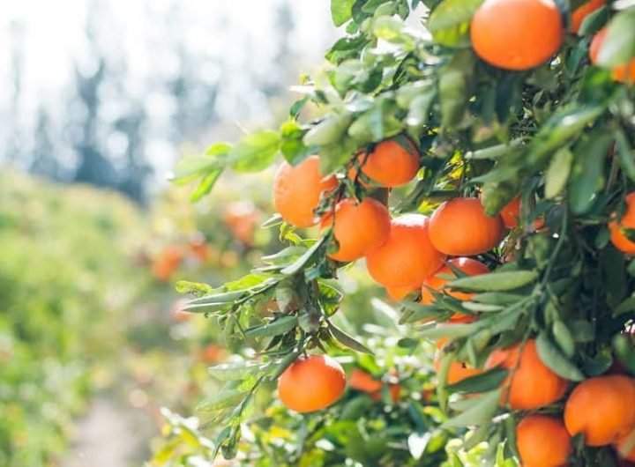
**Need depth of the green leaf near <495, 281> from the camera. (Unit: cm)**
117.4 cm

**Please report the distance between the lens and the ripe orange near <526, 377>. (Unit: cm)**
114.8 cm

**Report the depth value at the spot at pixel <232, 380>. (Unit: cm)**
137.2 cm

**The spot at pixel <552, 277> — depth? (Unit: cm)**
118.8 cm

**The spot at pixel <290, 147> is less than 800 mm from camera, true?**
no

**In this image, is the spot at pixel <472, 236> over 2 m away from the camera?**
no

